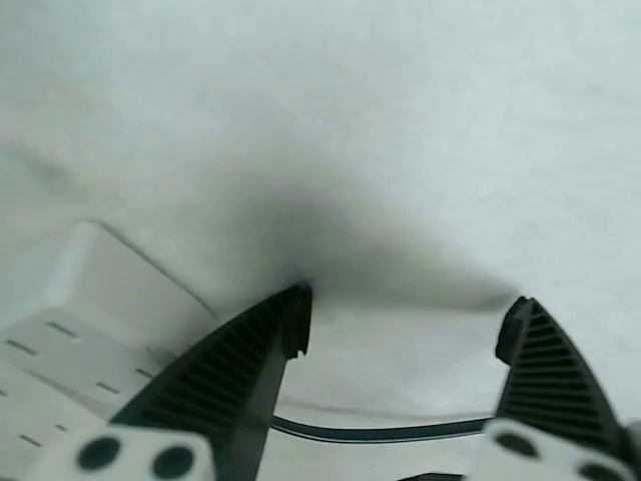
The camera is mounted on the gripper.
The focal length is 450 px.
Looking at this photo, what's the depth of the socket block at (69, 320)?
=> The socket block at (69, 320) appears at a camera distance of 4 in.
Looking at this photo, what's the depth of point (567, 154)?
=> Point (567, 154) appears at a camera distance of 4 in.
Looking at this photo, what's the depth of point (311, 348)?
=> Point (311, 348) appears at a camera distance of 6 in.
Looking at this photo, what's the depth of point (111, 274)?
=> Point (111, 274) appears at a camera distance of 4 in.
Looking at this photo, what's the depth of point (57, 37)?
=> Point (57, 37) appears at a camera distance of 3 in.
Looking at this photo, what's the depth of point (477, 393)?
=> Point (477, 393) appears at a camera distance of 7 in.
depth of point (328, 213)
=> The camera sees point (328, 213) at a depth of 4 in.
